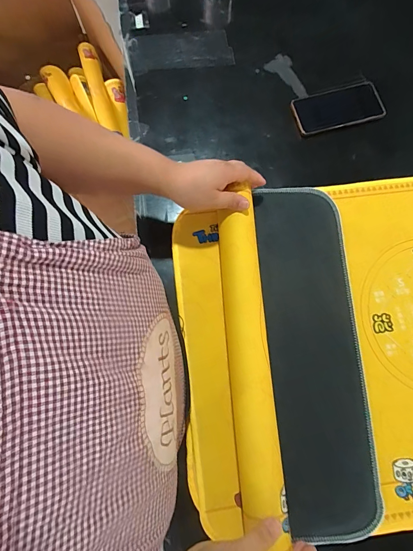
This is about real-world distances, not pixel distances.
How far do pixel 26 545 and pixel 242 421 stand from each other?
0.28 meters

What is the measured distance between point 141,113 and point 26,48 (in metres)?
0.98

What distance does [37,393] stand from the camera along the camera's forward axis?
17.1cm

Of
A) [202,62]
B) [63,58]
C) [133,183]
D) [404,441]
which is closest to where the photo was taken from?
[133,183]

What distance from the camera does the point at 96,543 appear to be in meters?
0.19

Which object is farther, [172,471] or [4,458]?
[172,471]

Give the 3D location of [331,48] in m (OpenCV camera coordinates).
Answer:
(0.257, -0.467, 0.621)

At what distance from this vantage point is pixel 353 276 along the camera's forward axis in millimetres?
474

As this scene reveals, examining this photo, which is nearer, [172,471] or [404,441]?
[172,471]

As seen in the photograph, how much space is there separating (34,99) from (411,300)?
23.05 inches

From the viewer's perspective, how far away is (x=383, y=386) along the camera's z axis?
446 millimetres

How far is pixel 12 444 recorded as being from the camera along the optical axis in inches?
6.22

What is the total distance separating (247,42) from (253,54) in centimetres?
3.6

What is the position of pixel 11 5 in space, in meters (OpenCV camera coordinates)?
(-0.662, -0.914, 1.027)

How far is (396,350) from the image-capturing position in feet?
1.50

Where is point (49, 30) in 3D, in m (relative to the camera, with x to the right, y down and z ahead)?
(-0.587, -0.911, 1.128)

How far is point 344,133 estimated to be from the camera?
0.57 meters

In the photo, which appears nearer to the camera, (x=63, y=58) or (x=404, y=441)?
(x=404, y=441)

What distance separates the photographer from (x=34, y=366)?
171 millimetres

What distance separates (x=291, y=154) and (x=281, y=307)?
0.960ft

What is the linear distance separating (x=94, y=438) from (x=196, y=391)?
26.3 cm

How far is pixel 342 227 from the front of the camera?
0.49 meters

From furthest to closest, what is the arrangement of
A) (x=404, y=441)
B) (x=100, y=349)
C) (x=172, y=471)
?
1. (x=404, y=441)
2. (x=172, y=471)
3. (x=100, y=349)
